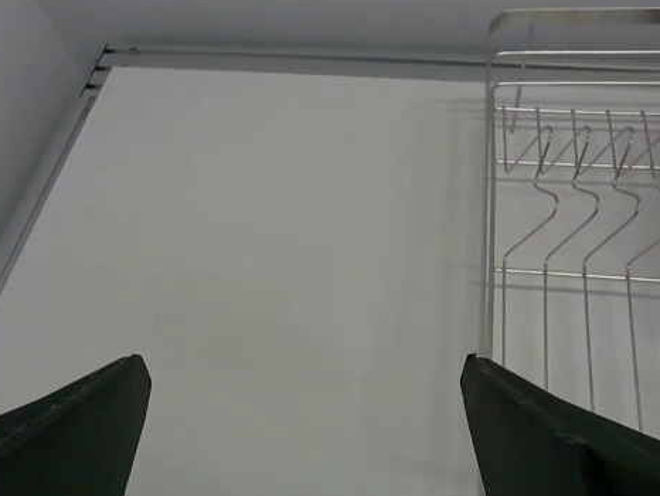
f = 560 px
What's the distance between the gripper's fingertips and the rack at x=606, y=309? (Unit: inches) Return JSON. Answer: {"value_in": 14.1}
